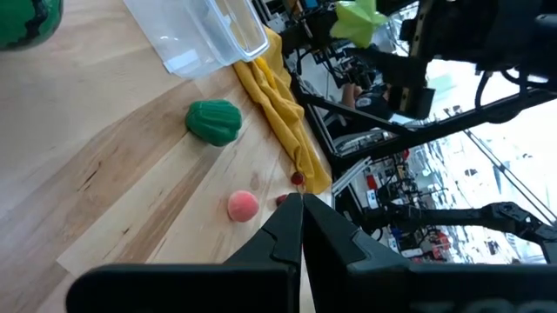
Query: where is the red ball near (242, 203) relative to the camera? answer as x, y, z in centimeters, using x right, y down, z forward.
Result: (-4.1, 4.7, 30.2)
